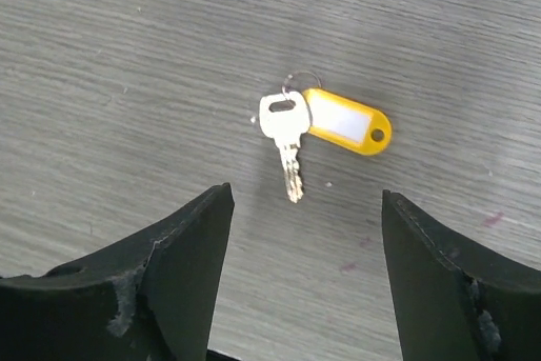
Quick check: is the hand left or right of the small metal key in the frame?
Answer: Right
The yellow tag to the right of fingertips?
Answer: Yes
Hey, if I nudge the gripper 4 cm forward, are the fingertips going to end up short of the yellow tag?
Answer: Yes
